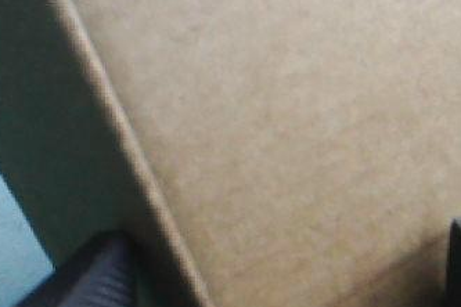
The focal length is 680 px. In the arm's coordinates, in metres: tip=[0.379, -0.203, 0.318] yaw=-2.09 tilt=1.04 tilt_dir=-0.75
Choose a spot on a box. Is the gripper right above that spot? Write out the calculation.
Box: pixel (266, 35)
Going straight down, the gripper lands at: (293, 273)
Offset right in the picture ≈ -0.013 m
Offset up in the picture ≈ 0.029 m
Picture right, in the arm's axes = (cos(yaw), sin(yaw)) = (cos(-2.09), sin(-2.09)) = (-0.496, -0.868)
Picture up, in the arm's axes = (-sin(yaw), cos(yaw)) = (0.868, -0.496)
Move = offset right * picture right + offset up * picture up = -0.013 * (-0.496, -0.868) + 0.029 * (0.868, -0.496) = (0.032, -0.003) m
Target = tip + move = (0.379, -0.203) + (0.032, -0.003) = (0.411, -0.206) m
Length of the move = sqrt(0.032^2 + (-0.003)^2) = 0.032 m
Lined up (within 0.02 m)? 0.032 >= 0.02, so no
